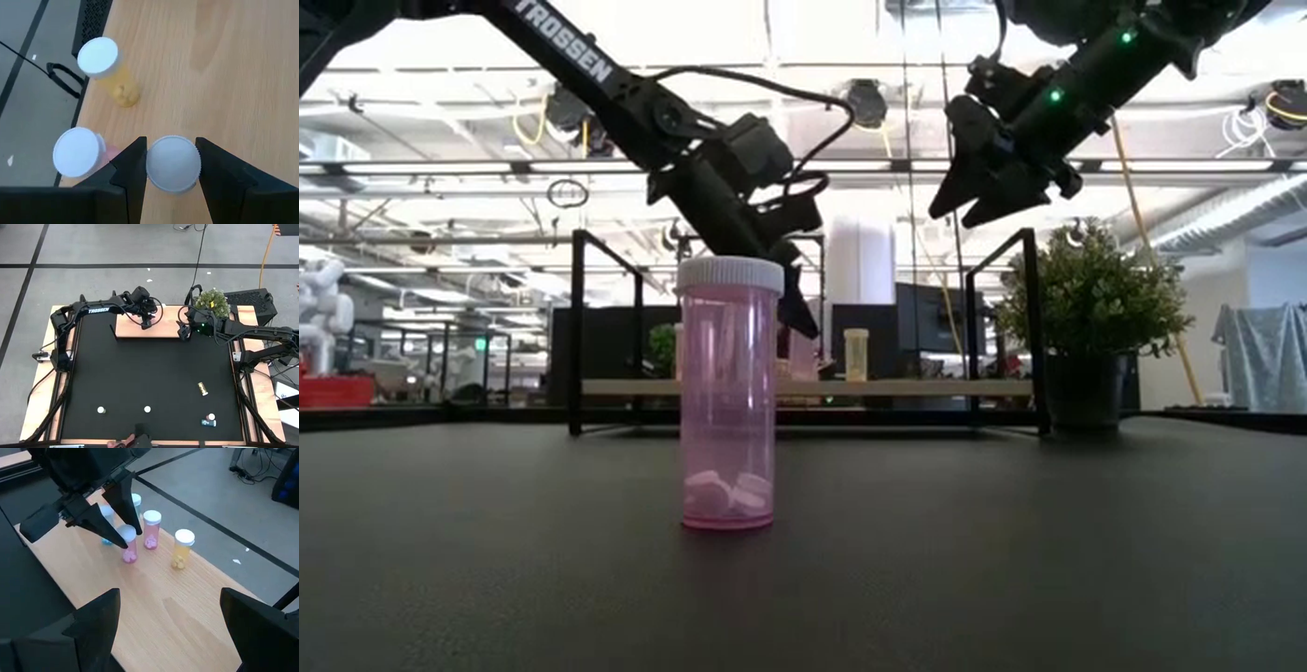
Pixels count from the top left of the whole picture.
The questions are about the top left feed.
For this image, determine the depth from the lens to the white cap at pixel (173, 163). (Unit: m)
Approx. 0.093 m
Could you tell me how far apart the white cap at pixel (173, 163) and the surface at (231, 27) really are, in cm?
Approx. 15.0 cm
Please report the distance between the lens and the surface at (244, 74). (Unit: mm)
Approx. 166 mm
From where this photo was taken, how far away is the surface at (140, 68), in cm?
Approx. 18.5 cm
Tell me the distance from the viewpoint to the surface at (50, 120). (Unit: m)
Approx. 1.172 m
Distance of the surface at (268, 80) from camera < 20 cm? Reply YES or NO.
YES
